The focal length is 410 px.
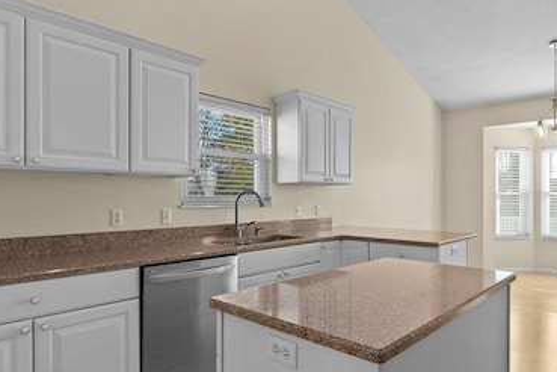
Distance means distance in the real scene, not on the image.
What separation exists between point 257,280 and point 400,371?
200cm

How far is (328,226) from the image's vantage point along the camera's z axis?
14.3ft

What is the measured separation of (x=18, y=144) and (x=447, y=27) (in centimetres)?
434

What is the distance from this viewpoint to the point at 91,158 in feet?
7.94

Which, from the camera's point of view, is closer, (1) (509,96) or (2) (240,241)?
(2) (240,241)

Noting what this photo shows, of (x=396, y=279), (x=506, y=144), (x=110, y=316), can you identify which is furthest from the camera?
(x=506, y=144)

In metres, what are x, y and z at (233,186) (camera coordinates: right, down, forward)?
(-0.36, 0.01, 3.61)

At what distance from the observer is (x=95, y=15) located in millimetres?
2848

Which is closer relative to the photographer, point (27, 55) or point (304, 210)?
point (27, 55)

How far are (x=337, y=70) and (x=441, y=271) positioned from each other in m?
3.36

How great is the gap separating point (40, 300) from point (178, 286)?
66cm

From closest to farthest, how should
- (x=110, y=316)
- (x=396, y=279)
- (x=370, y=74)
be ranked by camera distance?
(x=396, y=279) → (x=110, y=316) → (x=370, y=74)

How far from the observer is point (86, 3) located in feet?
9.23

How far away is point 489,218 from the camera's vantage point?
608cm

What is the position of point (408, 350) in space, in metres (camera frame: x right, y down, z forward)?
(0.33, 0.42, 1.00)

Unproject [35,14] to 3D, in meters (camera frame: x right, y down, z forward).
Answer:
(-1.17, -0.84, 2.21)

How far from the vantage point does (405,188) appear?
5.57m

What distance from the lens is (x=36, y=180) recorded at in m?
2.56

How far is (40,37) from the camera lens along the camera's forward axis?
7.30 ft

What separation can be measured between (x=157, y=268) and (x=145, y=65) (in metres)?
1.25

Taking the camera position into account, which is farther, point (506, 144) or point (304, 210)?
point (506, 144)

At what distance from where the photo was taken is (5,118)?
2133mm

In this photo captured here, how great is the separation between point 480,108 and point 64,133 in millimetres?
5829
